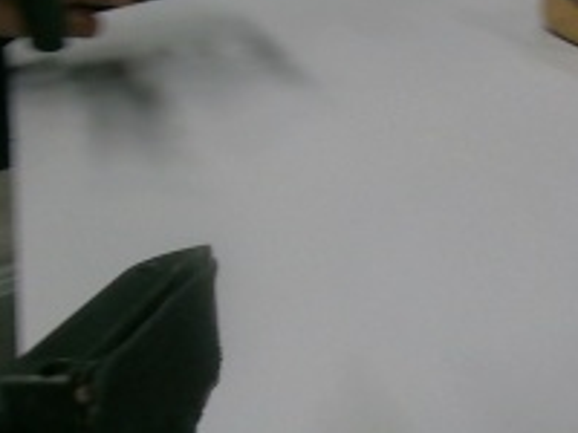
Operator: The spot at <371, 93> and the spot at <226, 44>: which is further from the camera? Return JSON.
Robot: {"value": "spot at <226, 44>"}
Operator: How far is the spot at <449, 342> from the spot at <371, 93> in m? No need to be exact. Return JSON.
Robot: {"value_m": 0.20}
Operator: Say the depth of the spot at <4, 226>. Answer in m. No need to be exact. Return JSON.
Robot: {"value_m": 1.67}
Operator: What is the direct line distance between the spot at <536, 264> and the spot at <475, 206> in m? No need to be exact. Return JSON.
Robot: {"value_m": 0.04}
Operator: depth from camera for the spot at <536, 264>
Answer in m. No need to be exact. Return JSON.
Robot: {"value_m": 0.23}
Operator: Camera distance of the spot at <449, 342> in m? No need to be exact. Return JSON.
Robot: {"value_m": 0.21}
